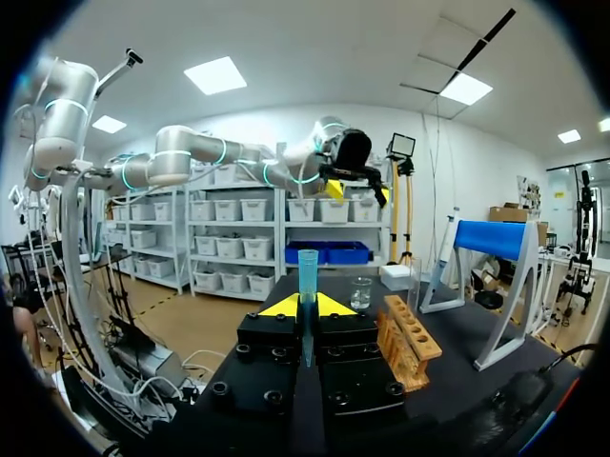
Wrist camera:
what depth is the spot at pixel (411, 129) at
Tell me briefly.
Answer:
In camera coordinates, the spot at pixel (411, 129) has a depth of 242 cm.
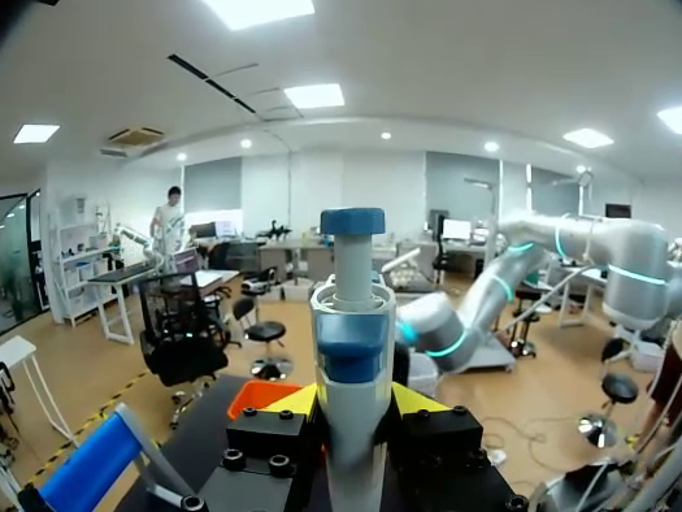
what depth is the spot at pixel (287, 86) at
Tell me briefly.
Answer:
In camera coordinates, the spot at pixel (287, 86) has a depth of 249 cm.
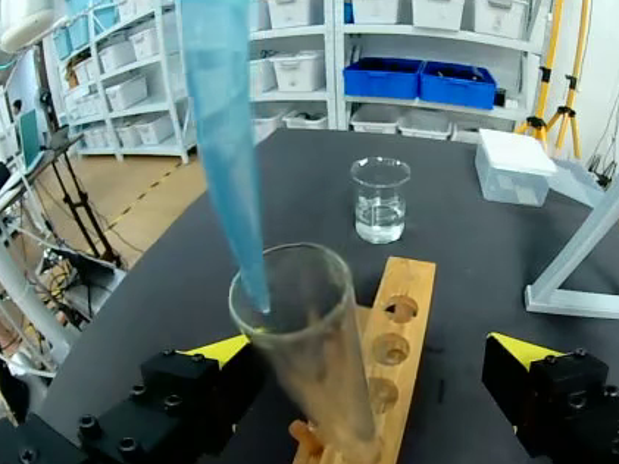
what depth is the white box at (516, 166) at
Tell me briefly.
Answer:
In camera coordinates, the white box at (516, 166) has a depth of 35 cm.
